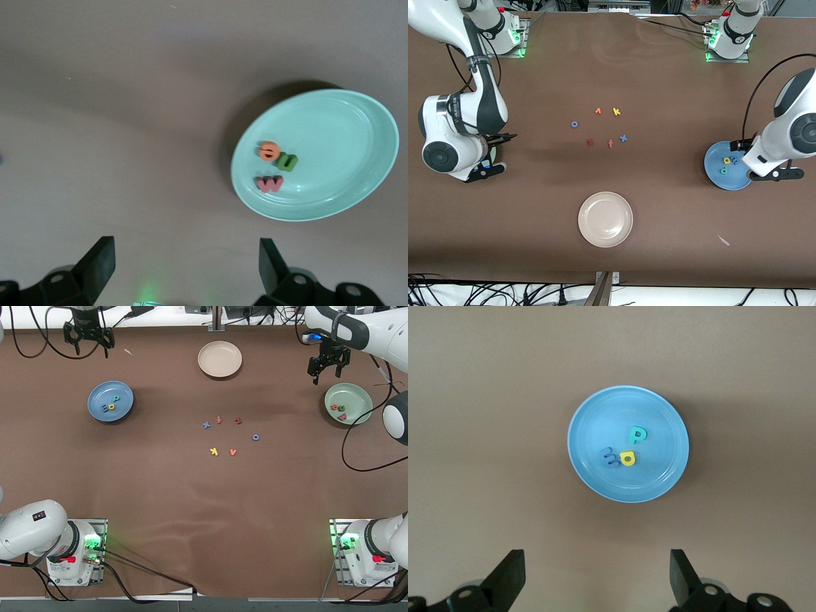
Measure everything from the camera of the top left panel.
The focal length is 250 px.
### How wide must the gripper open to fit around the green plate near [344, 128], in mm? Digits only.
197

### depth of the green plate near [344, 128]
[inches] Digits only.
11.7

